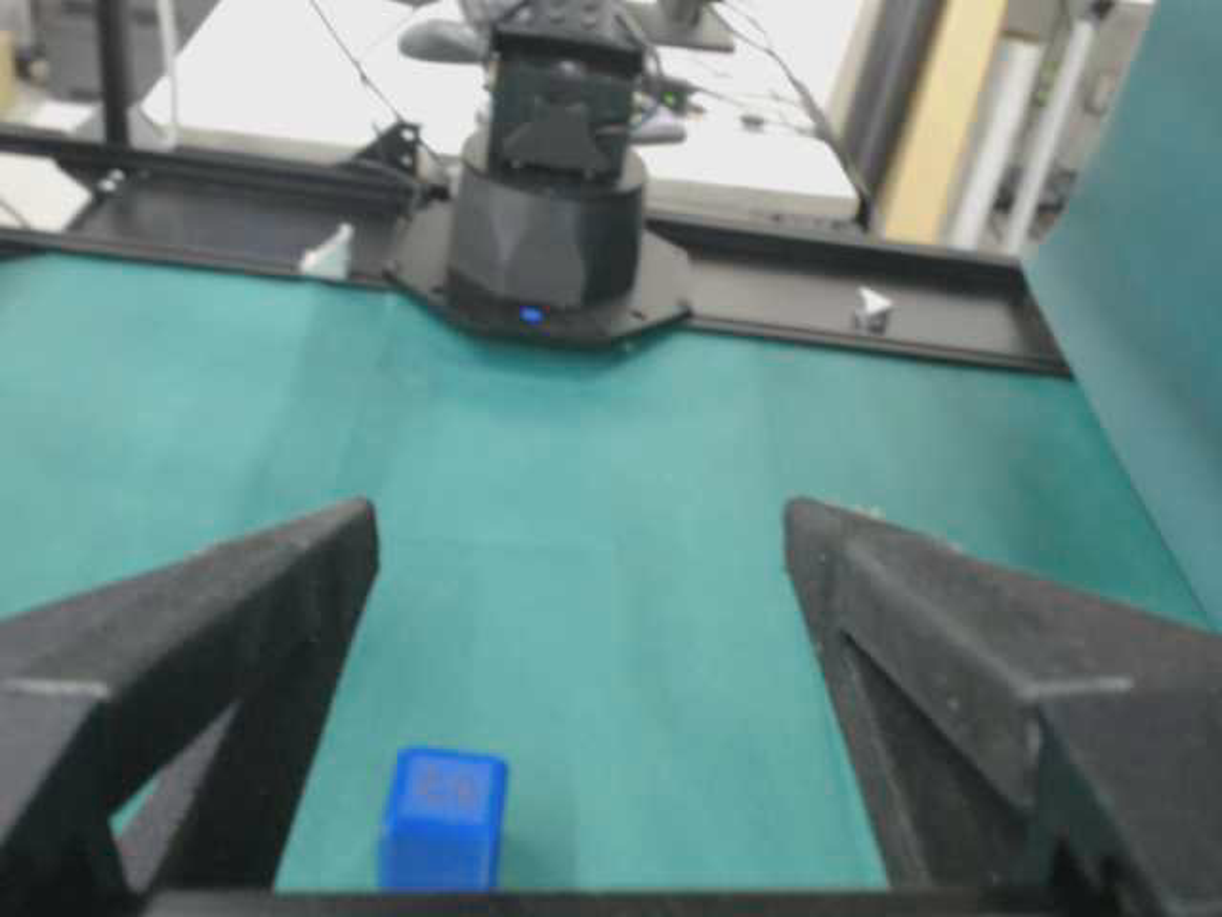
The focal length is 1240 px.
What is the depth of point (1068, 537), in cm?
66.7
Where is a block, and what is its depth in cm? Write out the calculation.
Position in the image: (443, 820)
Edge pixels: (386, 816), (500, 827)
Size in pixels = √((500 - 386)² + (827 - 816)²) = 115 px
Physical size ≈ 3.8 cm
Distance = focal length · physical size / size in pixels = 1240 · 3.8 / 115 = 41.0 cm
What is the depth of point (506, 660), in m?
0.53
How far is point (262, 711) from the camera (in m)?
0.13
